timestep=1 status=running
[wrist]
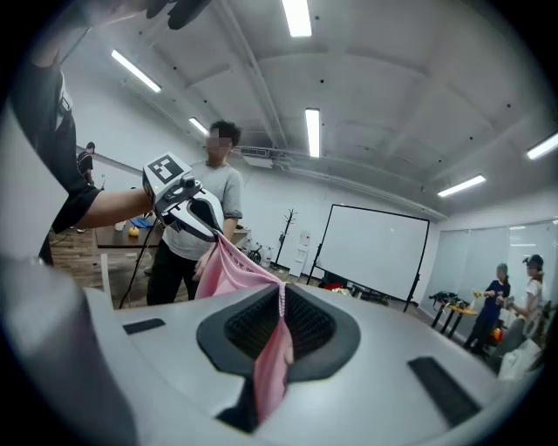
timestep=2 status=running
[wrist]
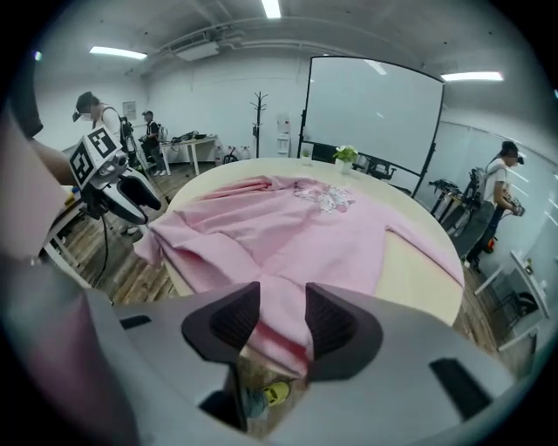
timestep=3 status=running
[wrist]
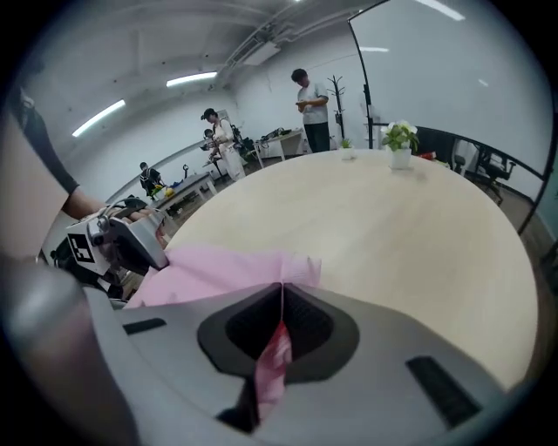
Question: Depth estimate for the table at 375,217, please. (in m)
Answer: about 0.22 m

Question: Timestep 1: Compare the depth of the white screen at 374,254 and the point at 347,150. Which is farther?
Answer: the point at 347,150

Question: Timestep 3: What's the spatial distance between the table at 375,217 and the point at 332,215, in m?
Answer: about 0.08 m

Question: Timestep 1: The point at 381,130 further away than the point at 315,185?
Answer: no

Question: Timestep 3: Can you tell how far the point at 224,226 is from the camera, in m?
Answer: about 0.31 m

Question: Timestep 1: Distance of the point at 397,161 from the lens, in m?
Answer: about 2.65 m

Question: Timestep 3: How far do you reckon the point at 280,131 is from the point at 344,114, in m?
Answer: about 1.47 m

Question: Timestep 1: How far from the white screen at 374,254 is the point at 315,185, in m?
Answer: about 2.82 m

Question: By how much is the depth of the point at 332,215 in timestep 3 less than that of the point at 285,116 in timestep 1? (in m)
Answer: 2.30 m

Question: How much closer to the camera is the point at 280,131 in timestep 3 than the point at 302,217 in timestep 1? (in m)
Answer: 0.87 m

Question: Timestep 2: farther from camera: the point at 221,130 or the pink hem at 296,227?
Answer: the point at 221,130

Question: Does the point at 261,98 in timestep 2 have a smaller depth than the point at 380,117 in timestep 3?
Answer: no

